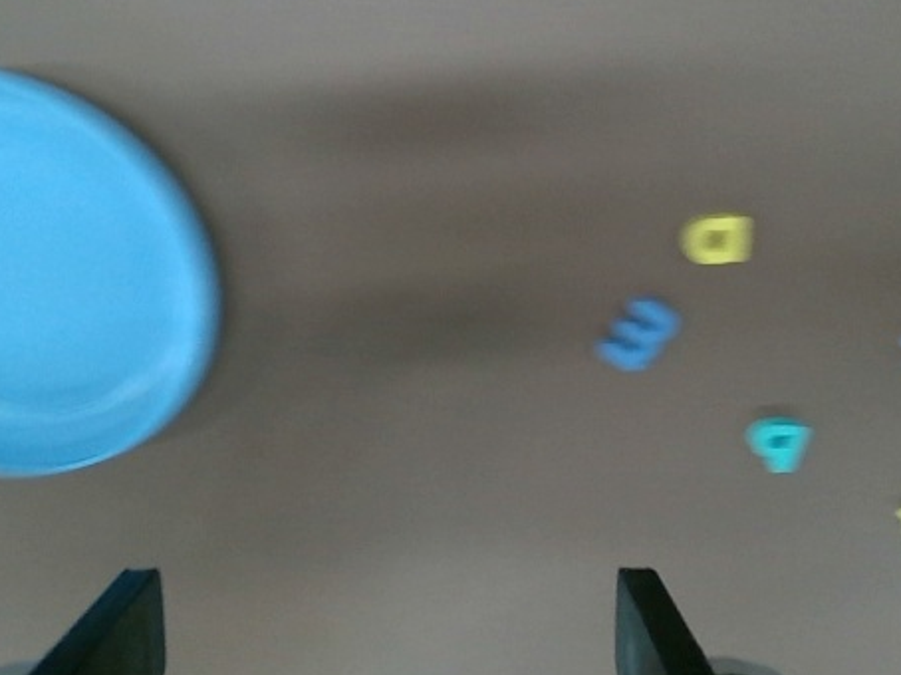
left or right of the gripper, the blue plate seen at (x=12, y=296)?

Left.

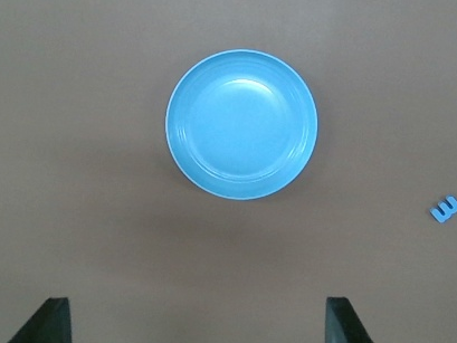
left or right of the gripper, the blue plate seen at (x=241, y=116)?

Right.

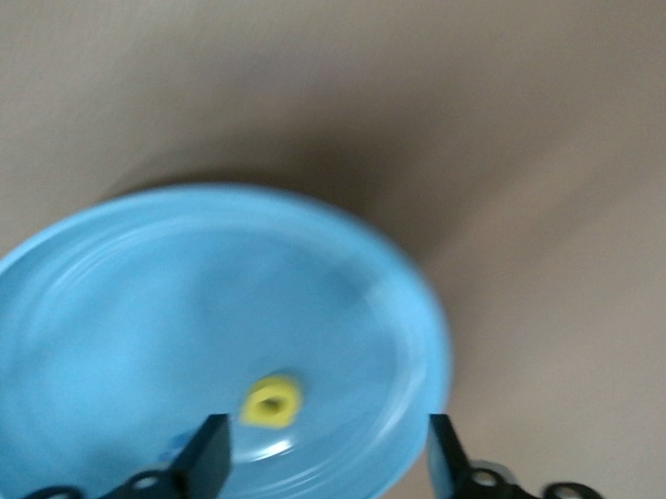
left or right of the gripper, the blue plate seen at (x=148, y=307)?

Left.

